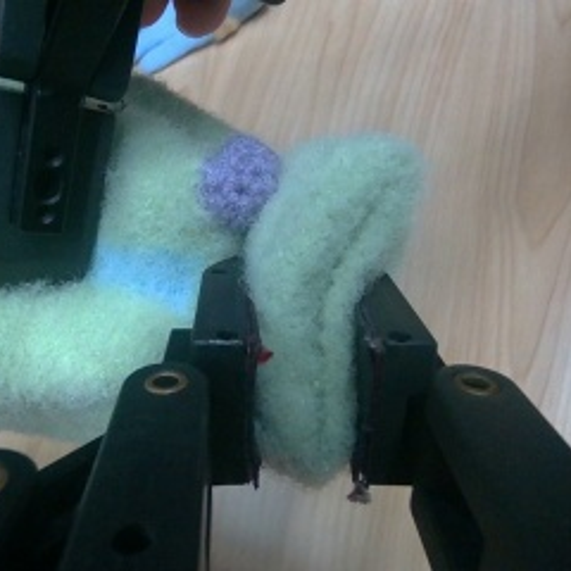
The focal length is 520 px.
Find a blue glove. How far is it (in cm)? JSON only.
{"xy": [167, 44], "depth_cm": 37.3}
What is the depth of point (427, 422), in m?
0.076
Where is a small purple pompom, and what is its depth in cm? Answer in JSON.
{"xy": [241, 172], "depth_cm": 9.9}
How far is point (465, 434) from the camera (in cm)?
6.2
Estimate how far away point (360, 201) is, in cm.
8.8
